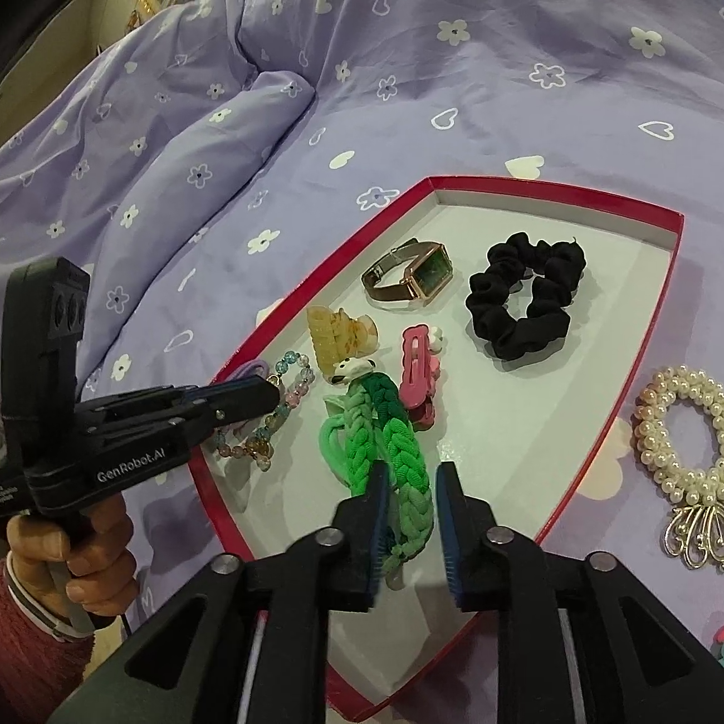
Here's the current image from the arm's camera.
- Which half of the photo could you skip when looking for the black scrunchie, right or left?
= left
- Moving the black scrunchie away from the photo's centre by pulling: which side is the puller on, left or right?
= right
